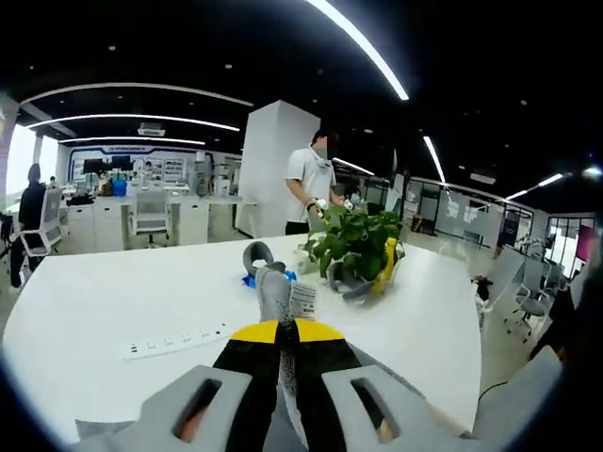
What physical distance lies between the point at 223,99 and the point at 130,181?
248.4cm

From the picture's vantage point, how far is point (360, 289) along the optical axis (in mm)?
561

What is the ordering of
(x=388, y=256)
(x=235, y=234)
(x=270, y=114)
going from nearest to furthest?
(x=388, y=256) → (x=270, y=114) → (x=235, y=234)

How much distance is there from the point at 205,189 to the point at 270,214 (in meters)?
1.248

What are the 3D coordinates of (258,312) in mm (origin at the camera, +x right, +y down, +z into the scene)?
(-96, 221, 495)

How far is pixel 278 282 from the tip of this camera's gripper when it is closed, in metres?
0.019

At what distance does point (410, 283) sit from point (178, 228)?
2601 millimetres

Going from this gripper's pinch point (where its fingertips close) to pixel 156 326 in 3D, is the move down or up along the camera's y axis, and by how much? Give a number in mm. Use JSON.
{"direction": "down", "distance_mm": 173}

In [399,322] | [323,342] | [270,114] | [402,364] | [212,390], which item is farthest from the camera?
[270,114]

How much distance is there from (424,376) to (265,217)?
9.974 feet

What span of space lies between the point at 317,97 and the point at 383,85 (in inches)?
50.14

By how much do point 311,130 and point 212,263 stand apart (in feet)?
11.517

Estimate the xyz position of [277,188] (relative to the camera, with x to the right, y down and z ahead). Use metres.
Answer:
(-0.282, -0.661, 3.224)

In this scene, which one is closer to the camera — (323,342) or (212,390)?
(212,390)

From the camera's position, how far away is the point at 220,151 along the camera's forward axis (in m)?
5.980

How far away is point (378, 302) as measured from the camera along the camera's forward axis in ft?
1.985

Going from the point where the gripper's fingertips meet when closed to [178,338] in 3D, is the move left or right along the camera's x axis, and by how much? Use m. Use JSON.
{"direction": "left", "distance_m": 0.247}

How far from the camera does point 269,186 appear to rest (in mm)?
3145

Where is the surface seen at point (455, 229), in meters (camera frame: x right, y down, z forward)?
(5.628, 0.002, 5.319)

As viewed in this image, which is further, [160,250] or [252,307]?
[160,250]

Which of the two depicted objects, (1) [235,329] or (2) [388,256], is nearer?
(1) [235,329]

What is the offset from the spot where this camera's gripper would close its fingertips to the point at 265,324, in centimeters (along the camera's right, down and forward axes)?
(-1.3, 0.0, -2.7)

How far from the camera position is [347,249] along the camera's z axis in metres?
0.662

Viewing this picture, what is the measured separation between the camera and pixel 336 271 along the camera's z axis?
2.264ft

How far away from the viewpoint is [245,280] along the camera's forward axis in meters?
0.619

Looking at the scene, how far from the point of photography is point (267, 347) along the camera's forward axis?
7.6 cm

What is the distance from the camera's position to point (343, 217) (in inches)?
28.97
